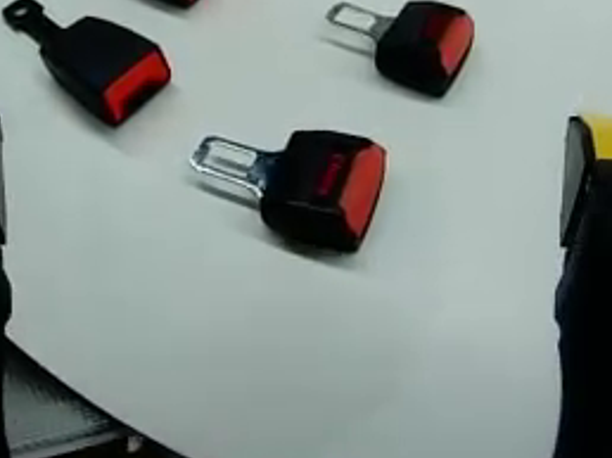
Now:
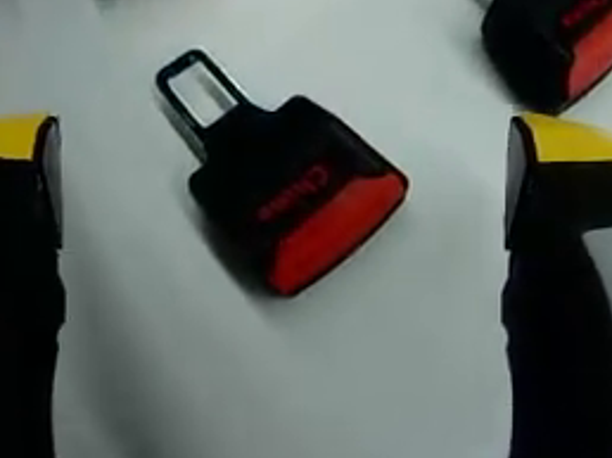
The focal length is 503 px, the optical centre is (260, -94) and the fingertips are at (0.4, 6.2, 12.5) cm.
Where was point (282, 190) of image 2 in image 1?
[324, 175]
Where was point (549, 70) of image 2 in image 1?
[429, 64]
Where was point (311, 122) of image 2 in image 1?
[315, 138]
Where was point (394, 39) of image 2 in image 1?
[324, 90]
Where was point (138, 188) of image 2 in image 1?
[213, 238]
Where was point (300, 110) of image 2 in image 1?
[302, 137]
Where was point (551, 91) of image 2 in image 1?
[436, 77]
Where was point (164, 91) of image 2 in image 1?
[205, 166]
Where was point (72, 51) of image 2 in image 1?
[106, 176]
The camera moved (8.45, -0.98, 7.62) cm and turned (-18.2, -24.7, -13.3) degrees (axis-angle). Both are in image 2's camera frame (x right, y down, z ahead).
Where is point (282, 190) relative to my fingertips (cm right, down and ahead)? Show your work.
Match in image 1: (324, 175)
Lens distortion: large, but it mostly cancels out here
With the camera's turn undone = (324, 175) rotated by (18.2, 24.7, 13.3) degrees = (498, 47)
Shift in x = 498 − 282 = 216 px
Pixels from centre = 498 − 260 = 238 px
Depth = (focal length × move right − pixels from centre × move ahead) / shift = (503 × 8.45 − 238 × 7.62) / 216 = (4250.35 − 1813.56) / 216 = 2436.79 / 216 = 11.3 cm
Right of the camera ≈ 0.6 cm
Down from the camera ≈ 7.2 cm
Offset = (right, down, depth) − fingertips = (0.6, 7.2, 11.3) − (0.4, 6.2, 12.5) = (0.2, 1.0, -1.2) cm
Between the fingers? maybe
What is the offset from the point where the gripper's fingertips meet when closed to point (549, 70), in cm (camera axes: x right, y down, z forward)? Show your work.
Match in image 1: (429, 64)
Lens distortion: too large to triangulate
Depth by eye ≈ 13.5 cm
Right of the camera ≈ 9.2 cm
Down from the camera ≈ 5.2 cm
Offset = (right, down, depth) − fingertips = (9.2, 5.2, 13.5) − (0.4, 6.2, 12.5) = (8.8, -1.0, 1.0) cm
Between the fingers? no
